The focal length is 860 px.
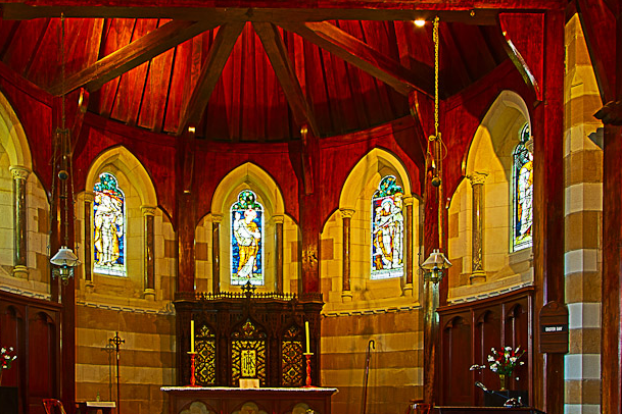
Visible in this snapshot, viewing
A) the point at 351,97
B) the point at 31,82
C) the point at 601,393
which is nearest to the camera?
the point at 601,393

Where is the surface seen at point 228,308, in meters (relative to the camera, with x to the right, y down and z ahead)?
(-1.37, 1.67, 14.13)

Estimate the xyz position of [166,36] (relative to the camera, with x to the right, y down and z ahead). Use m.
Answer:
(-1.84, -2.19, 10.95)

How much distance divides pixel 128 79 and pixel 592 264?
826 cm

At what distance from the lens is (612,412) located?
8.10 metres

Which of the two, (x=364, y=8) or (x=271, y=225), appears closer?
(x=364, y=8)

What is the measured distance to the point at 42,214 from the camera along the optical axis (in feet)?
40.7

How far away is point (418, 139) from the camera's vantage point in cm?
1350

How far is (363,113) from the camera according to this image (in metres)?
14.5

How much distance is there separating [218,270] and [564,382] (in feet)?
24.4

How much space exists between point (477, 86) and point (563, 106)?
289 cm

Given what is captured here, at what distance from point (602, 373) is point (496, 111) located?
4534mm

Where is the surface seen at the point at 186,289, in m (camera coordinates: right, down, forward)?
(-2.10, 1.38, 14.39)

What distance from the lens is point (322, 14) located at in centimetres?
952

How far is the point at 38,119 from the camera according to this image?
12299 mm

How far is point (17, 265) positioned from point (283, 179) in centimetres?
510

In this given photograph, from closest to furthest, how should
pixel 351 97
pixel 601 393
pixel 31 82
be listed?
pixel 601 393, pixel 31 82, pixel 351 97

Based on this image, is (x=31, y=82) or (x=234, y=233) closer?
(x=31, y=82)

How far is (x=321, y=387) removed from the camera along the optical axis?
42.9 feet

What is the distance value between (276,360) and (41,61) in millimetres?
5928

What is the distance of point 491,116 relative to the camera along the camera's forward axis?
1194cm

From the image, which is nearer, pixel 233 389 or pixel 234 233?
pixel 233 389

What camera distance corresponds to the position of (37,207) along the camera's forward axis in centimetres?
1227
